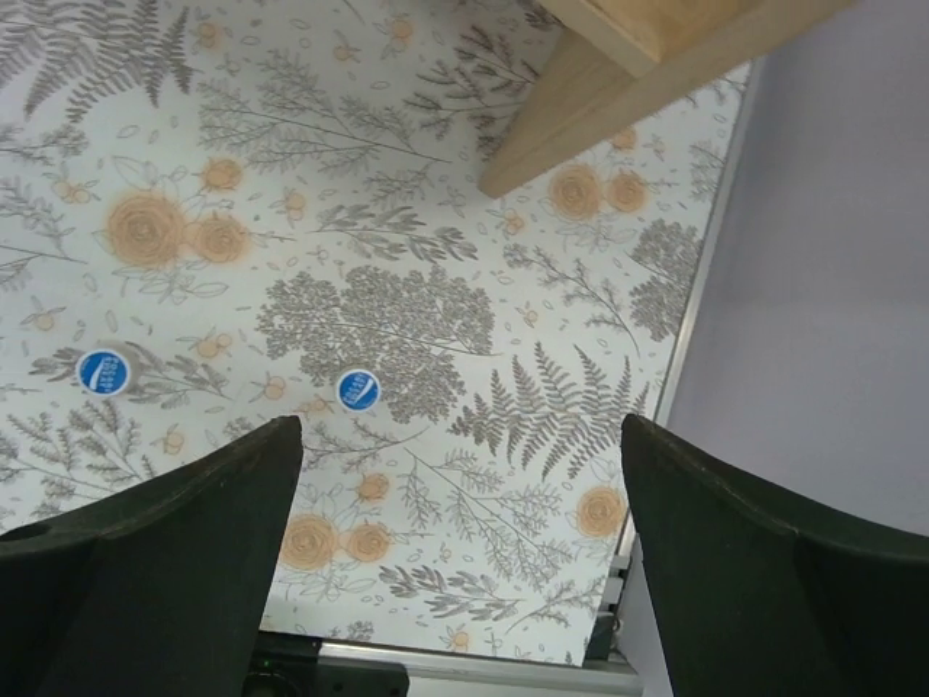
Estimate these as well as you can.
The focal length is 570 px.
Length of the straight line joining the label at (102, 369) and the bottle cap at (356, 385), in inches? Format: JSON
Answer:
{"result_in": 6}
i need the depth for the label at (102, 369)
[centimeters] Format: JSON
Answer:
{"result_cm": 33}
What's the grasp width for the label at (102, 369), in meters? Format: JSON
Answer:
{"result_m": 0.03}
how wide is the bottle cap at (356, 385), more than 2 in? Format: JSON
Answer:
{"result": false}
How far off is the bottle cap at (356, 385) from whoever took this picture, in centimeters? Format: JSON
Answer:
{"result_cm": 37}
